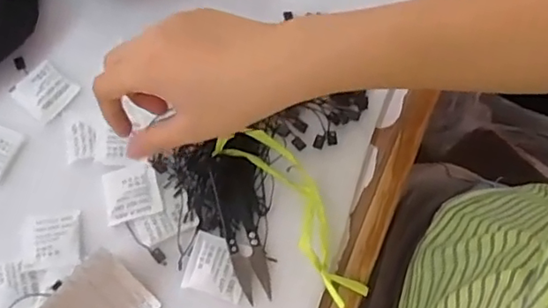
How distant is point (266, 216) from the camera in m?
0.406

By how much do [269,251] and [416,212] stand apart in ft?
0.518

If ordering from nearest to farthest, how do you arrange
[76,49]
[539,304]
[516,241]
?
1. [539,304]
2. [516,241]
3. [76,49]

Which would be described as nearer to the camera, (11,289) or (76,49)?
(11,289)

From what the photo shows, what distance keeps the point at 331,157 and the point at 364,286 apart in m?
0.093

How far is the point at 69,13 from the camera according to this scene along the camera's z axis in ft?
1.494

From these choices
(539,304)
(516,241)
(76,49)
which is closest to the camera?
(539,304)

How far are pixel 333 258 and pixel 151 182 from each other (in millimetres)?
138

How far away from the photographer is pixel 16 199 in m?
0.413

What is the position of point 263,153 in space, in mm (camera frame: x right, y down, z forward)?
(-8, -1, 416)

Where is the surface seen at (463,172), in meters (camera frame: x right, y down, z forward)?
(0.177, 0.017, 0.543)

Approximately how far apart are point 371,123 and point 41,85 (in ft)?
0.827

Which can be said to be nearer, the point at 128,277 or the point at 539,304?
the point at 539,304

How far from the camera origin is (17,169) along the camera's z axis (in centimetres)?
42.1

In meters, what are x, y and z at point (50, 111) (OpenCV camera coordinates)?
(-0.168, -0.032, 0.435)

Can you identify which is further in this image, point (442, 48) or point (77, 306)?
point (77, 306)

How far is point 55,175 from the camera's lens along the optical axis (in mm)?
420

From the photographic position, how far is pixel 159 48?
323mm

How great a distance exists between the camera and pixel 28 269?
39.4cm

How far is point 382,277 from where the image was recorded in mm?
487

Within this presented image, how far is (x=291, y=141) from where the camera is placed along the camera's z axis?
42.4cm

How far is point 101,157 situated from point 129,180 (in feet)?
0.095

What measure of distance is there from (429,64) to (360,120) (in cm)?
9.9
